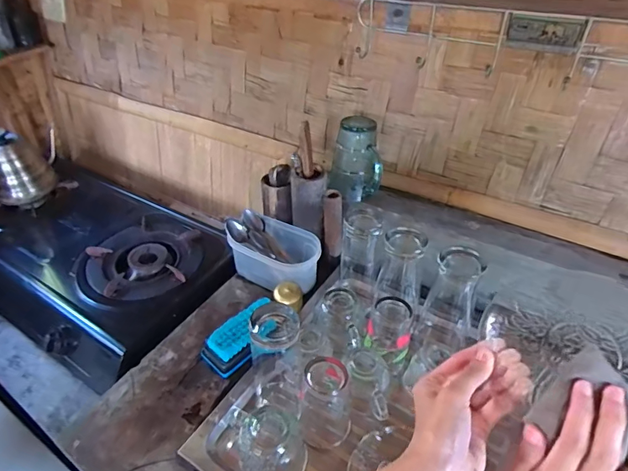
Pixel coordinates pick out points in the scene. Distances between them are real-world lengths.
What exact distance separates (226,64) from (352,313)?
0.556 m

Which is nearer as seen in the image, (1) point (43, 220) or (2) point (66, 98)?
(1) point (43, 220)

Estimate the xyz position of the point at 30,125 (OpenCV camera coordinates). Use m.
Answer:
(-0.852, -0.331, 1.183)

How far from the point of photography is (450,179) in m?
0.708

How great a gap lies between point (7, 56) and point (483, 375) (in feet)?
4.211

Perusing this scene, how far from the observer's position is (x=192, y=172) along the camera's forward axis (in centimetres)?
100.0

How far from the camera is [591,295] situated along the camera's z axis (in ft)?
1.183

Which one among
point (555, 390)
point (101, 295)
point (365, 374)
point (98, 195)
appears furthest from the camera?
point (98, 195)

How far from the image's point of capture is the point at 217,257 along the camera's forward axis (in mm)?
802

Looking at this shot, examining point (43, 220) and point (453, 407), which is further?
point (43, 220)

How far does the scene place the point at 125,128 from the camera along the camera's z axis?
1.080m

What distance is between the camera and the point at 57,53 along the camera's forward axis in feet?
3.540

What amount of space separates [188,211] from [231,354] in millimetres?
515

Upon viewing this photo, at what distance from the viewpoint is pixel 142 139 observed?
1058 mm

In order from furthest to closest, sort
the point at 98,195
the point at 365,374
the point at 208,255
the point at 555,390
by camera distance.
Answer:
the point at 98,195
the point at 208,255
the point at 365,374
the point at 555,390

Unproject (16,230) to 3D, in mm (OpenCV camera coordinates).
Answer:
(-730, -11, 964)

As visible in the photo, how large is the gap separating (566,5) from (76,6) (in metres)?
1.052

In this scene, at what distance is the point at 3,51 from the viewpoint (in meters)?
1.001

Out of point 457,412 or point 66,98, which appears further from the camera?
point 66,98

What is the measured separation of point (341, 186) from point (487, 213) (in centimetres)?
23.7

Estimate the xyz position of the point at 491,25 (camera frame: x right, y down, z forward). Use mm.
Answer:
(166, -199, 415)

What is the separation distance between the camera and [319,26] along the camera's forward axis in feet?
2.303

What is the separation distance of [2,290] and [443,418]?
0.869m
